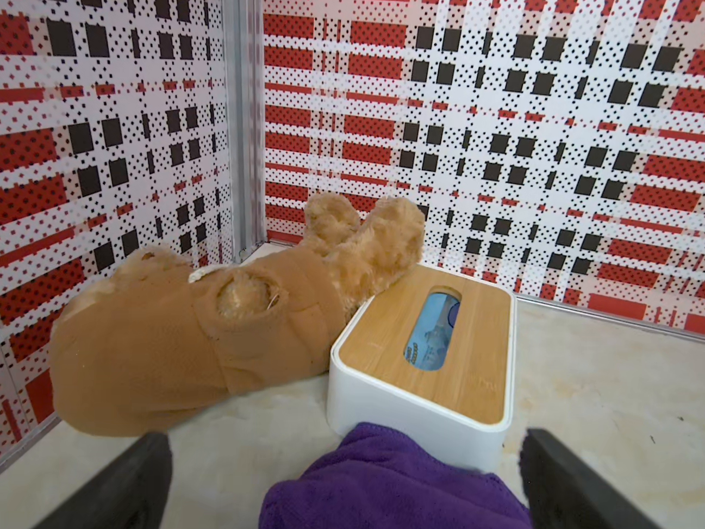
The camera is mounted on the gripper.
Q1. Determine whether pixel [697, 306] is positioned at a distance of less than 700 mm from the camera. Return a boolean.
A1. true

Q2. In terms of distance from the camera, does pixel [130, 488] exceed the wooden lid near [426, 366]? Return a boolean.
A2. false

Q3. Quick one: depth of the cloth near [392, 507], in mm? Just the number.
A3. 175

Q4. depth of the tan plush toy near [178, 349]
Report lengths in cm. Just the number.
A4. 23.9

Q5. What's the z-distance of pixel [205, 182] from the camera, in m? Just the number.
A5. 0.481

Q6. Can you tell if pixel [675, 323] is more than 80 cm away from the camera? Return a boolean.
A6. false

